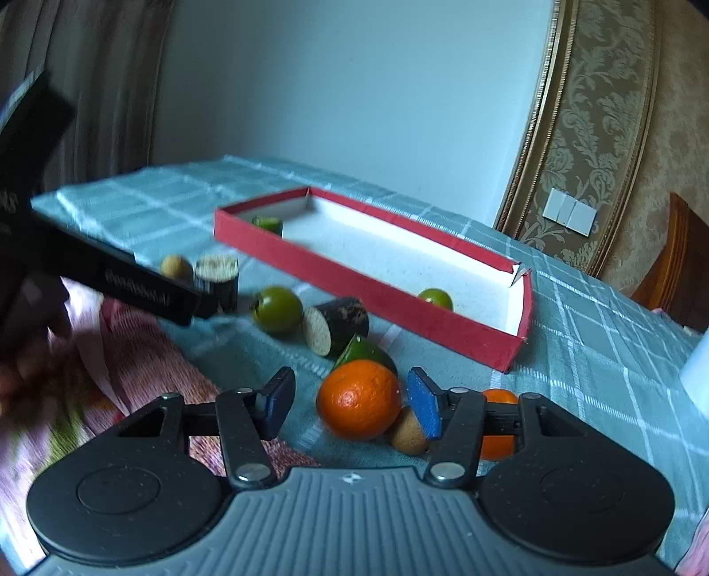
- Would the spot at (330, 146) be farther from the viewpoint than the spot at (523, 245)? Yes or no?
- Yes
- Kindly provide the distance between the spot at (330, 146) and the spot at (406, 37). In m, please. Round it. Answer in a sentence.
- Measured in 3D, the distance from the spot at (330, 146) to the spot at (406, 37) is 0.41m.
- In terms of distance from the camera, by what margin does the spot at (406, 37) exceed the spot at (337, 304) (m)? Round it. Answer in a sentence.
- The additional distance from the camera to the spot at (406, 37), beyond the spot at (337, 304), is 0.50m.
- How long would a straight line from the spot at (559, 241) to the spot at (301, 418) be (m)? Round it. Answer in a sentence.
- The distance separating the spot at (559, 241) and the spot at (301, 418) is roughly 0.94m.
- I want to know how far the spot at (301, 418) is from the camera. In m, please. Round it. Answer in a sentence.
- The depth at the spot at (301, 418) is 0.17m.
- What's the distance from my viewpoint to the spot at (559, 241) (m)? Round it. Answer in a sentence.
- The camera is separated from the spot at (559, 241) by 0.82m.
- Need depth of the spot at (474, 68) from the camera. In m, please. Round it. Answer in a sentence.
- The camera's distance to the spot at (474, 68) comes out to 0.72m.
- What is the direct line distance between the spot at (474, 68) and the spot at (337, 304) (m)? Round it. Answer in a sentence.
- The 3D distance between the spot at (474, 68) and the spot at (337, 304) comes to 0.89m.
